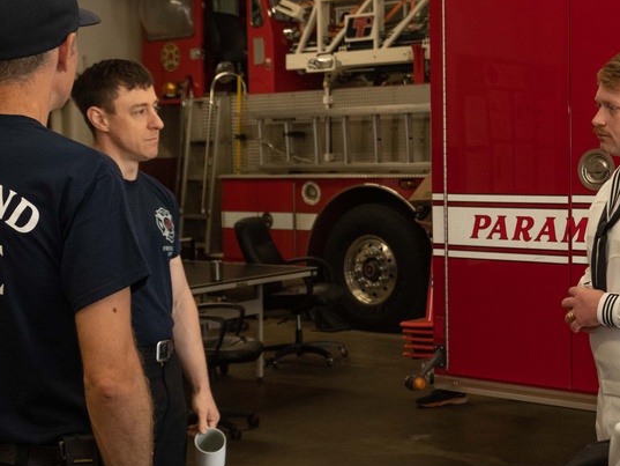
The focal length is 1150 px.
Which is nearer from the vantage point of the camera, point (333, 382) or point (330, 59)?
point (333, 382)

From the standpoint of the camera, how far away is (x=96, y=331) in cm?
177

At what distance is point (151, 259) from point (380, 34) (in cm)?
691

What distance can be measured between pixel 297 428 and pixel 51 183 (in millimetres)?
4686

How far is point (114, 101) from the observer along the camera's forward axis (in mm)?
3070

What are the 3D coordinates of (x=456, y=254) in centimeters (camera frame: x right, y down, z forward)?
(63, 9, 490)

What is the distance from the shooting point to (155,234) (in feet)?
9.55

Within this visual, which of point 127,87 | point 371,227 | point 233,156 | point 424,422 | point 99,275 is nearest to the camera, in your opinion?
point 99,275

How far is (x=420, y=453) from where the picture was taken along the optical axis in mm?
5680

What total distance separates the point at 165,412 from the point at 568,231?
226 centimetres

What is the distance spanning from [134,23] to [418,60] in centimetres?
509

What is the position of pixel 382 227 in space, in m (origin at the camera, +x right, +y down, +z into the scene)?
(0.57, -0.05, 9.02)

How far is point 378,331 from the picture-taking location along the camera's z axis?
918 centimetres

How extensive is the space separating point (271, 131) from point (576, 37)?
5994 millimetres

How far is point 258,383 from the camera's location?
7.59 m

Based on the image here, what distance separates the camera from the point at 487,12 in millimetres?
4709

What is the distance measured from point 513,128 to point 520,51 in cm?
32

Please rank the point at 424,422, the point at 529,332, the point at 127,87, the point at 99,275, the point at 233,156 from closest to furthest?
the point at 99,275, the point at 127,87, the point at 529,332, the point at 424,422, the point at 233,156

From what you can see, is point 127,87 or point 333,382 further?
point 333,382

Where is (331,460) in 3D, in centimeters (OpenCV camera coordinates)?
(11, 111, 561)

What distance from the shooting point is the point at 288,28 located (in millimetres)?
10658

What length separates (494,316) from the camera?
4.80 meters

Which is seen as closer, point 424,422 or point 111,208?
point 111,208
